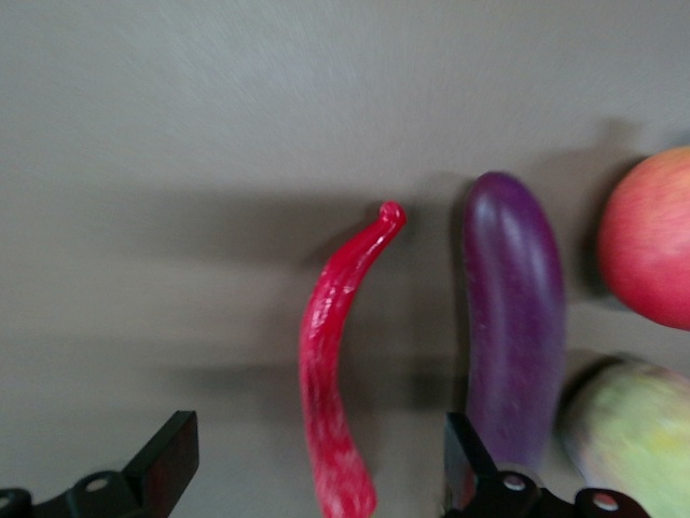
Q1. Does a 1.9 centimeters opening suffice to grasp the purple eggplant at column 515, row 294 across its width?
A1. nope

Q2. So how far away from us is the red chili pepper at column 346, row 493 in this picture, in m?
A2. 0.197 meters

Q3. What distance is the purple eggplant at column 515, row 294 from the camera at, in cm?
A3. 16.3 centimeters

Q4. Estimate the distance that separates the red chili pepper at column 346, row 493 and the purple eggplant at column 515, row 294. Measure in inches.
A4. 4.8 inches

